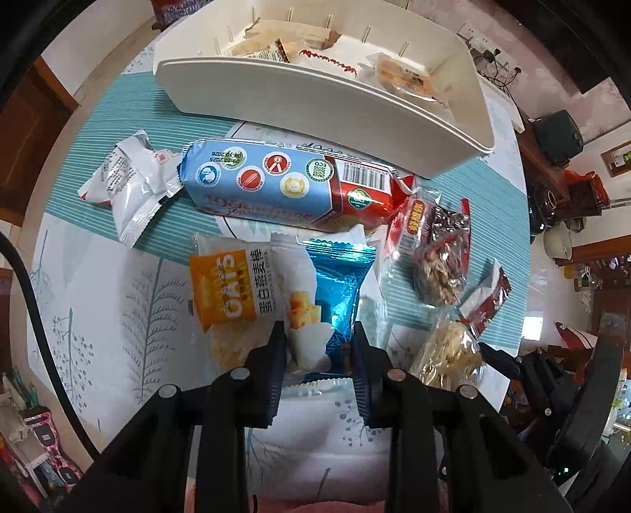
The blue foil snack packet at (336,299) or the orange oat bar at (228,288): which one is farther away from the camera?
Comparing the orange oat bar at (228,288) and the blue foil snack packet at (336,299), the more distant object is the orange oat bar.
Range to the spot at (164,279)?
In camera coordinates, the spot at (164,279) has a depth of 18.0 cm.
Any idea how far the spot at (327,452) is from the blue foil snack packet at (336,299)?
Straight-line distance, the spot at (327,452) to the blue foil snack packet at (336,299): 18.0 cm.
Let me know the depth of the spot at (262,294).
The spot at (262,294) is at a depth of 14.3 cm.
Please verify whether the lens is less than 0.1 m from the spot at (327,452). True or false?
false
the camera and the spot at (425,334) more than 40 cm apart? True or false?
false
